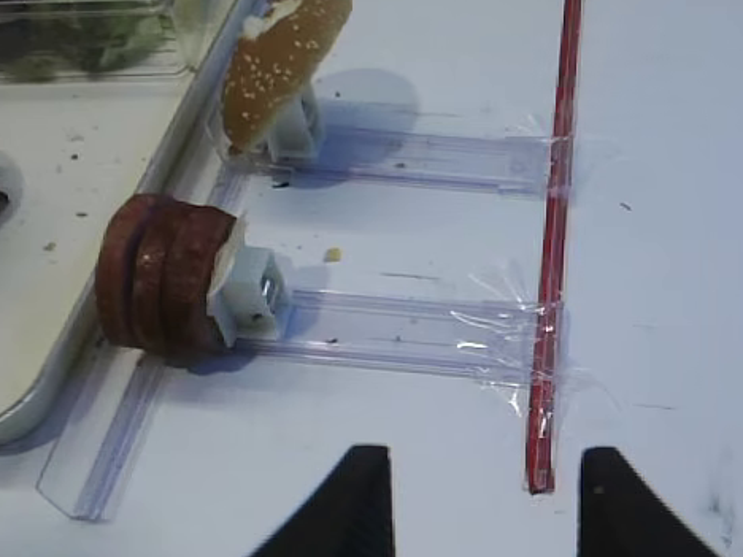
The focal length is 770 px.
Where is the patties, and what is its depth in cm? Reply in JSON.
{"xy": [162, 276], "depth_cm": 29.3}
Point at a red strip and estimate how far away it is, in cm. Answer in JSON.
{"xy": [554, 222], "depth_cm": 38.1}
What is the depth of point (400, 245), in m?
0.37
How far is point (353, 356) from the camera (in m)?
0.34
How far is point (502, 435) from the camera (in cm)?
31.3
